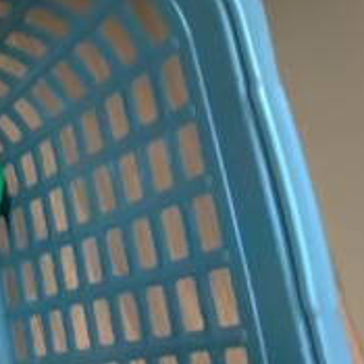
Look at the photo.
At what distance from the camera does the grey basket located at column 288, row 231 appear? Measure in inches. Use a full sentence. The image puts the grey basket located at column 288, row 231 at a depth of 11.4 inches.
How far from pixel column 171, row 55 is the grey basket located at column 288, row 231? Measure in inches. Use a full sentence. Measured point to point, the grey basket located at column 288, row 231 and pixel column 171, row 55 are 3.9 inches apart.
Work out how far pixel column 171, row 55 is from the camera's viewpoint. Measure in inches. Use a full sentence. As far as I can tell, pixel column 171, row 55 is 12.6 inches from the camera.
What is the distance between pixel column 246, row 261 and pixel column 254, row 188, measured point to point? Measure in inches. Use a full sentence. The distance of pixel column 246, row 261 from pixel column 254, row 188 is about 1.3 inches.
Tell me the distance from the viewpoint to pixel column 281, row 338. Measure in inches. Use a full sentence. In this image, the depth of pixel column 281, row 338 is roughly 11.4 inches.
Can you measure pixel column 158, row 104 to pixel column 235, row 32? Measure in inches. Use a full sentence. The segment joining pixel column 158, row 104 and pixel column 235, row 32 has a length of 2.1 inches.
